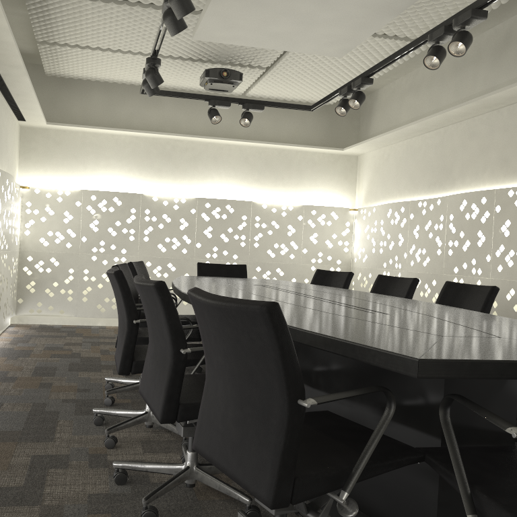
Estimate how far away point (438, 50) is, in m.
3.082
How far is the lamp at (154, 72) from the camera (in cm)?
385.7
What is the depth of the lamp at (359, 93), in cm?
408.4
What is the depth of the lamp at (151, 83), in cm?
407.6
